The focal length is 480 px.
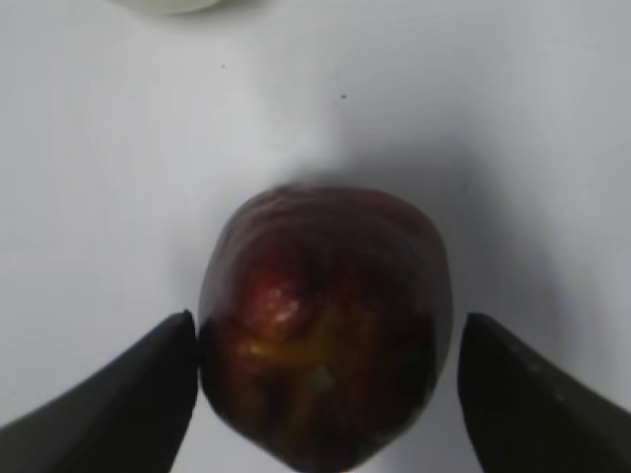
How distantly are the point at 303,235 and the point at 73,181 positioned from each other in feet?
0.36

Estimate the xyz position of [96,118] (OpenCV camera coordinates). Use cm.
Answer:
(-7.6, -3.6, 16.7)

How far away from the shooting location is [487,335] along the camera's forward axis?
105 millimetres

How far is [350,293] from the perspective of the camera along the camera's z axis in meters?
0.09

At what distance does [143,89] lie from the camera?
0.536 ft

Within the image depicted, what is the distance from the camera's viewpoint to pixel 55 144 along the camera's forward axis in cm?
17.0

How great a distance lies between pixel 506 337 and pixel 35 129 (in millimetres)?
163

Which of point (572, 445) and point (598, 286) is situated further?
point (598, 286)

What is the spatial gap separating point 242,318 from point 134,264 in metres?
0.10

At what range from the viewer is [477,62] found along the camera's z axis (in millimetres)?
154

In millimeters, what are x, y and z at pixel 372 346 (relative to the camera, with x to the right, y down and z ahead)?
(10, 24, 94)

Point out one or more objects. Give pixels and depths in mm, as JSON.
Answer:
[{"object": "apple", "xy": [325, 319], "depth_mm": 92}]

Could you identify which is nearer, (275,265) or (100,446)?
(100,446)

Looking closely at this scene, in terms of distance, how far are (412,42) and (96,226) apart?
126 mm

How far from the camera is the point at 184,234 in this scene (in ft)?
0.57

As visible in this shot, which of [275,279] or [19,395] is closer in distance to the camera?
[275,279]

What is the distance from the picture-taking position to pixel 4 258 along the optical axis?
0.18 meters

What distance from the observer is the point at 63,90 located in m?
0.17
